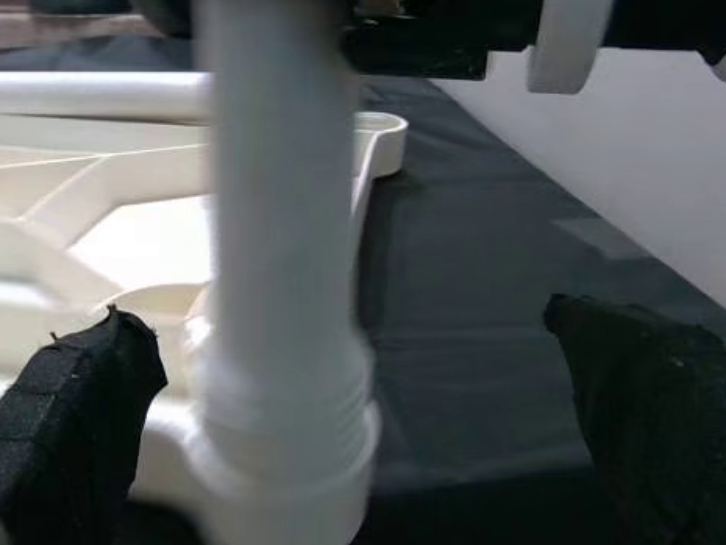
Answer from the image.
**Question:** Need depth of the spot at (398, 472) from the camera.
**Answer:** approximately 22.3 cm

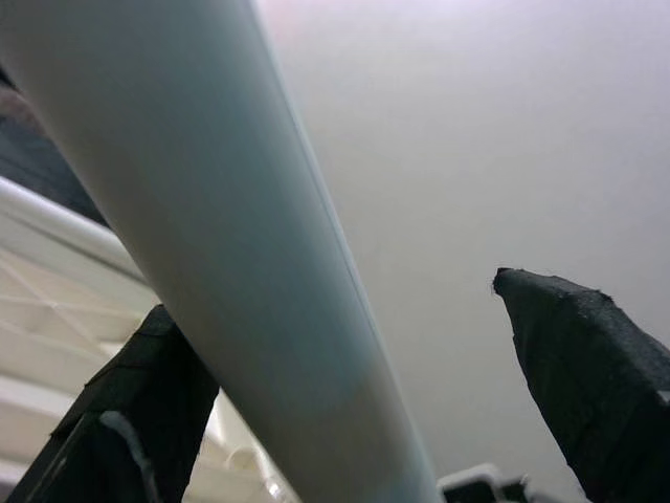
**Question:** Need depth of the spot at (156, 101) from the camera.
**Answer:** approximately 6.1 cm

